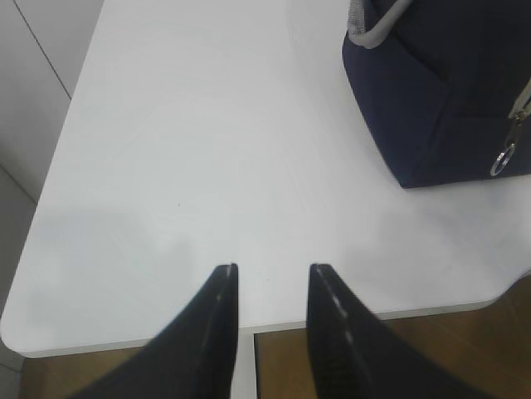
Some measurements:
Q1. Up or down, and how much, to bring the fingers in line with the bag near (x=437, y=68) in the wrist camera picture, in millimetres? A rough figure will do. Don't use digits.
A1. up forty-five millimetres

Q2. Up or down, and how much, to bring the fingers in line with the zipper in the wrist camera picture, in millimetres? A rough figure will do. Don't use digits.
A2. up twenty-one millimetres

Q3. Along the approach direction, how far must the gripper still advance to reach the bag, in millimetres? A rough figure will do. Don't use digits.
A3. two hundred sixteen millimetres

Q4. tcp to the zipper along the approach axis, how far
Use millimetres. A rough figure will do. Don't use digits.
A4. two hundred three millimetres

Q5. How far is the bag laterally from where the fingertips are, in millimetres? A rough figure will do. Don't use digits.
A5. right one hundred twenty-four millimetres

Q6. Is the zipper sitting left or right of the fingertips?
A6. right

